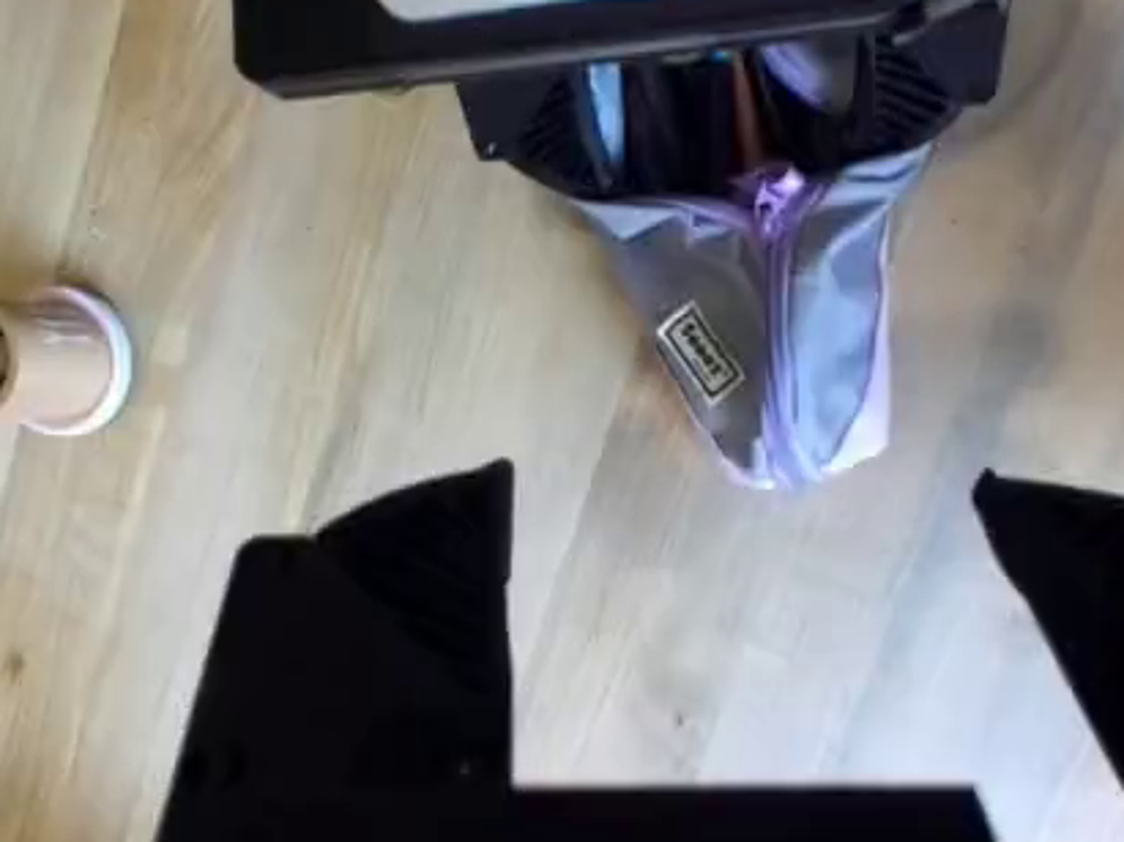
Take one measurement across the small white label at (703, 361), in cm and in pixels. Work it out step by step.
Actual span ~ 3.8 cm
Opposite edges: (670, 315), (726, 392)
Apparent span = sqrt((726 - 670)**2 + (392 - 315)**2) = 95 px
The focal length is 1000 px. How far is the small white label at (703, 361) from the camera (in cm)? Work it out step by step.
Depth = focal length * actual span / apparent span = 1000 * 3.8 / 95 = 40.0 cm
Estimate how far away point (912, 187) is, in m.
0.423
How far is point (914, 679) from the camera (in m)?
0.427
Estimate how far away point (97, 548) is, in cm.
54.8
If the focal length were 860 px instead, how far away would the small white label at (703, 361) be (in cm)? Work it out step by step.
Depth = focal length * actual span / apparent span = 860 * 3.8 / 95 = 34.4 cm
